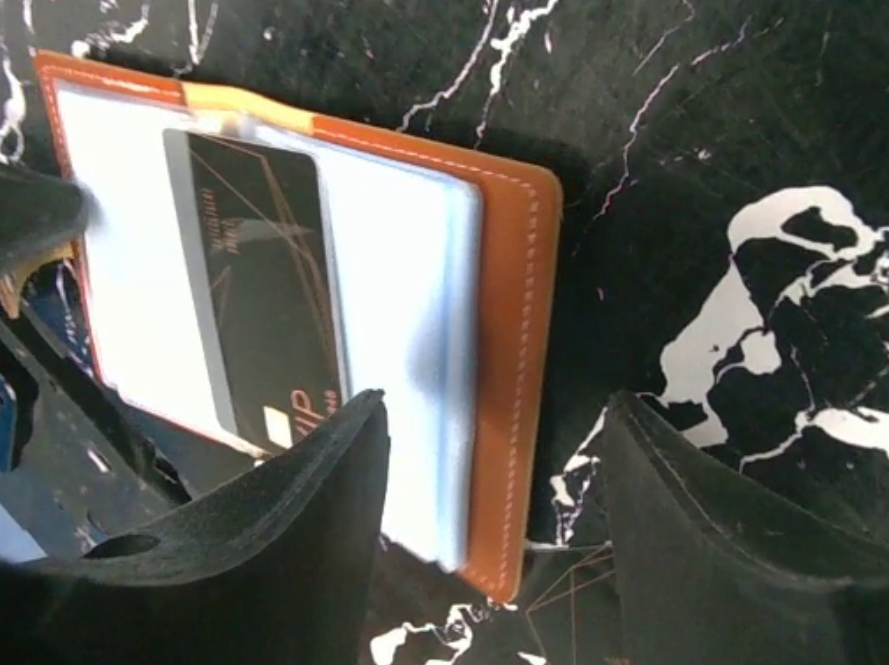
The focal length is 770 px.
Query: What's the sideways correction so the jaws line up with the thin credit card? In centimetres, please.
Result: 5.2 centimetres left
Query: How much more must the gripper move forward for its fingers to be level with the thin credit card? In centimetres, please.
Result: 4.8 centimetres
